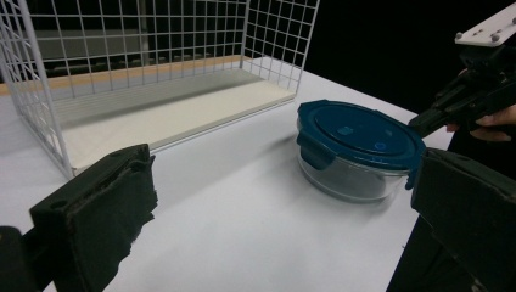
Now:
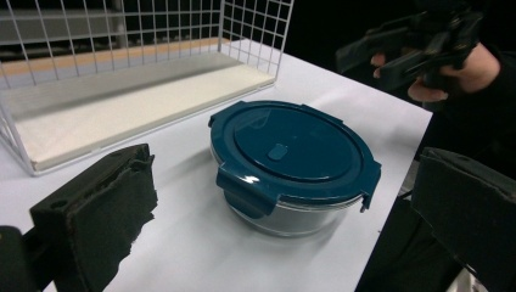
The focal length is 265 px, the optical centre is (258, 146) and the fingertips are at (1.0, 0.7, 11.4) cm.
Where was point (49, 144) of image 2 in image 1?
[87, 152]
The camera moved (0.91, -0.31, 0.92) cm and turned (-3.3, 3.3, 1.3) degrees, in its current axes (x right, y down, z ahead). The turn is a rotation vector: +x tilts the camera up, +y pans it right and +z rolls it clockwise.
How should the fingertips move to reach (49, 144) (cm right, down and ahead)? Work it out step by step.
In image 1: (87, 152)
Lens distortion: small
Without the rotation = (87, 152) rotated by (3.3, -3.3, -1.3) degrees = (65, 141)
Disparity in x = 65 - 49 = 16 px
Pixels from centre = 65 - 258 = -193 px
Depth = (focal length · move right - pixels from centre · move ahead) / disparity = (265 · 0.91 - (-193) · 0.92) / 16 = (241.15 - (-177.56)) / 16 = 418.71 / 16 = 26.2 cm
Right of the camera ≈ -20.9 cm
Down from the camera ≈ -0.2 cm
Offset = (right, down, depth) - fingertips = (-20.9, -0.2, 26.2) - (1.0, 0.7, 11.4) = (-21.9, -0.9, 14.8) cm
Between the fingers? no
